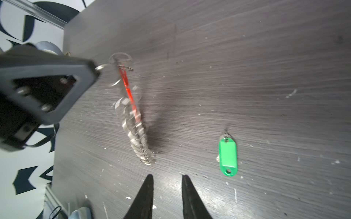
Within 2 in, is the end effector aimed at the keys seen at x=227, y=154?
Nope
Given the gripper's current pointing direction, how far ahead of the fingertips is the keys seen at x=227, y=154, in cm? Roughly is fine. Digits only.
6
